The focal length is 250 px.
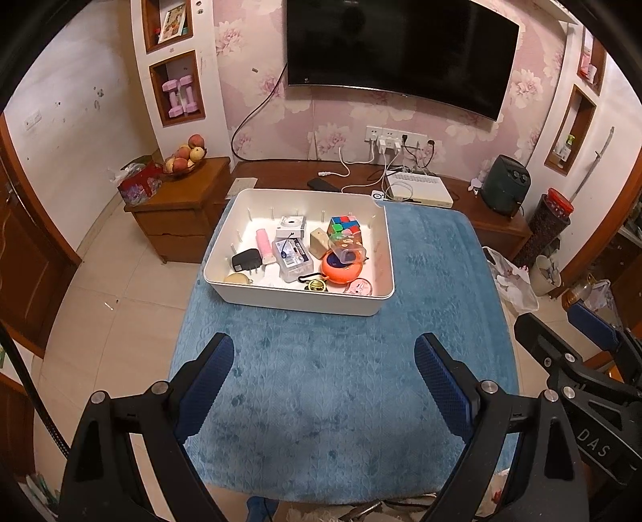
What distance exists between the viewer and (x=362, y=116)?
105.4 centimetres

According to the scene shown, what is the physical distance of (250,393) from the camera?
13.86 inches

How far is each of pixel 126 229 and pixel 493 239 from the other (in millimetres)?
2531

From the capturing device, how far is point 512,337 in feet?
3.439

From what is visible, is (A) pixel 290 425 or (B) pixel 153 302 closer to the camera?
(A) pixel 290 425

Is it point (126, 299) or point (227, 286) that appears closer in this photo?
point (227, 286)

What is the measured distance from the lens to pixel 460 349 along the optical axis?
397 mm

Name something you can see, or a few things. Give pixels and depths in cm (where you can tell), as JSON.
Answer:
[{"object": "colourful cube puzzle", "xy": [344, 226], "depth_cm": 47.2}, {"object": "blue-covered table", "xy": [341, 381], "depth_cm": 36.9}, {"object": "orange round case", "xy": [341, 271], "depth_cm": 43.6}, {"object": "white bin", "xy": [225, 295], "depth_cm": 41.4}, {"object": "clear box", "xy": [291, 257]}, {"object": "pink tube", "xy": [263, 240], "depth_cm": 49.8}]

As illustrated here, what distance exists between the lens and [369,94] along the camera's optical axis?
95.4 cm

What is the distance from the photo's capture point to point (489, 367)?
369 mm

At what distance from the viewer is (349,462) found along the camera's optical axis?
291mm

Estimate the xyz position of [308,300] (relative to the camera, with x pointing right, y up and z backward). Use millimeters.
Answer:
(-20, -51, -394)

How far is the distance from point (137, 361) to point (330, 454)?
118.2 centimetres

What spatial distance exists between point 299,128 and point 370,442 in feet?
4.290

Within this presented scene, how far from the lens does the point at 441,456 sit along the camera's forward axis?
28.2 centimetres

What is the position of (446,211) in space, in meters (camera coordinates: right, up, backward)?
(0.354, 0.163, -0.614)

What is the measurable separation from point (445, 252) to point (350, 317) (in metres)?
0.291

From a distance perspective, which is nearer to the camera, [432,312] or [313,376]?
[313,376]
